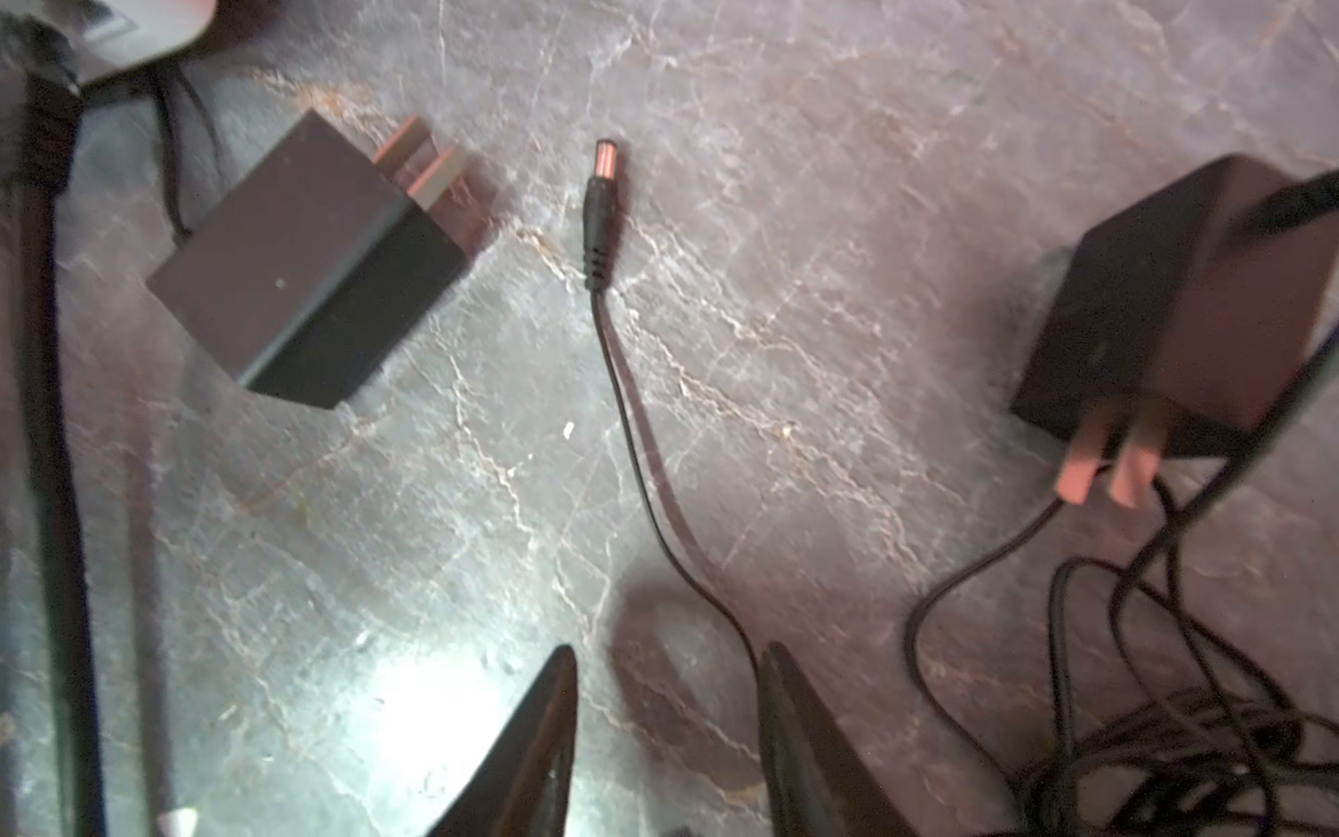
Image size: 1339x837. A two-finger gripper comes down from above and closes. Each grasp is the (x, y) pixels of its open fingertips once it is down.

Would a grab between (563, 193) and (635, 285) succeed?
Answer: No

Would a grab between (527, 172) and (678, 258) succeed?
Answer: No

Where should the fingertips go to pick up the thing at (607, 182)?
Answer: [[541, 233], [656, 243]]

